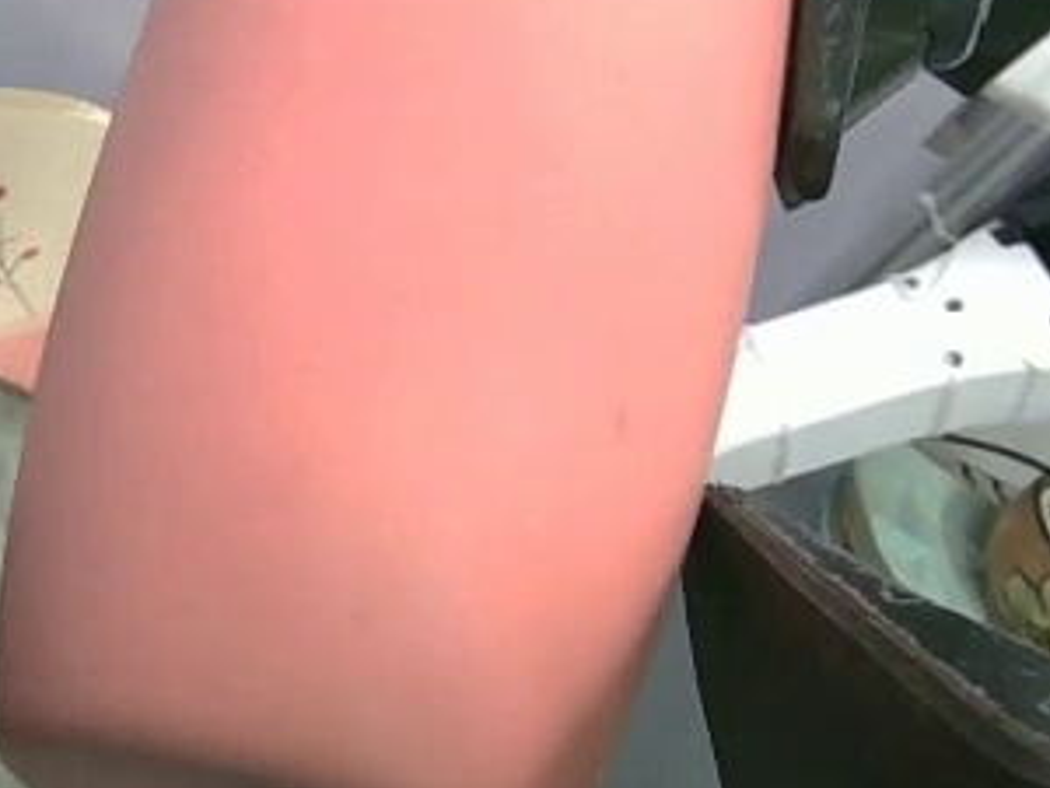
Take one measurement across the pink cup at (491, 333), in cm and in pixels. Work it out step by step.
Actual span ≈ 6.4 cm
Endpoints: (82, 231), (721, 391)
Span in pixels = √((721 − 82)² + (391 − 231)²) = 659 px
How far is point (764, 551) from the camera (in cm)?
12.1
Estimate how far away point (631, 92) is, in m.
0.13
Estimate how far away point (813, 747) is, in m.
0.11
